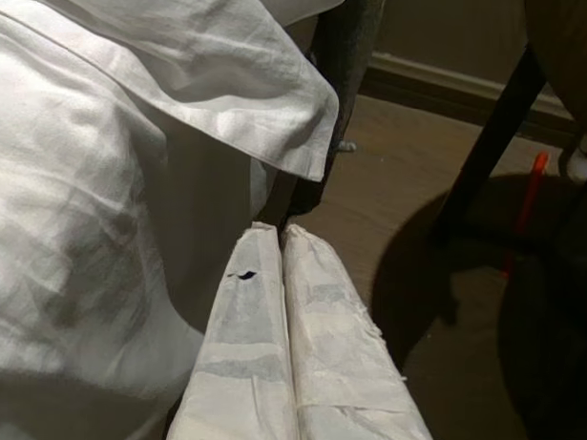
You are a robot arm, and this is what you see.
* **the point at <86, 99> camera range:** 24.0cm
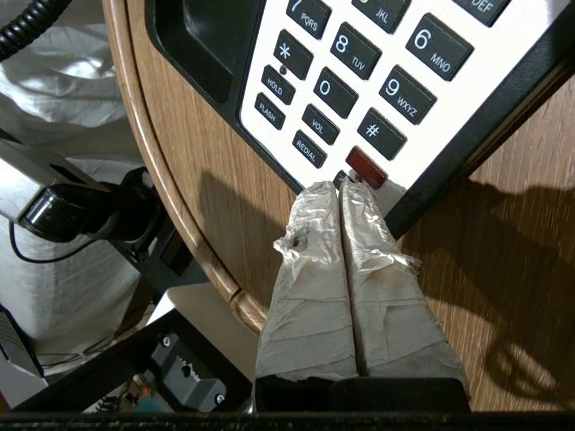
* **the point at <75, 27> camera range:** 41.3cm
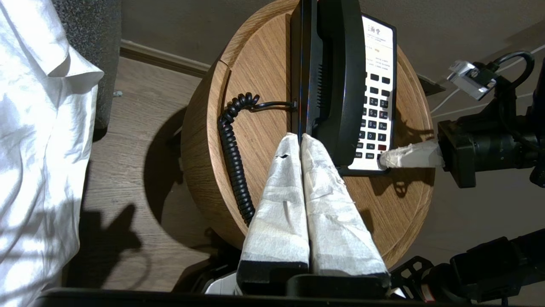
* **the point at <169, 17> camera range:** 62.6cm
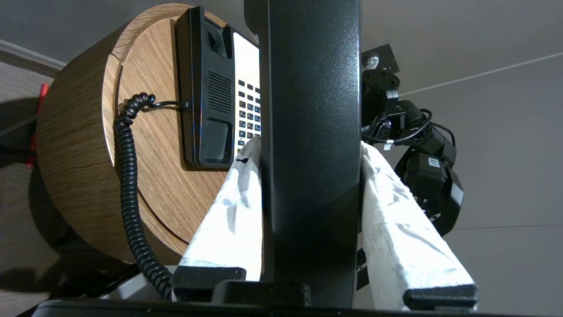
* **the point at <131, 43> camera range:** 32.9cm
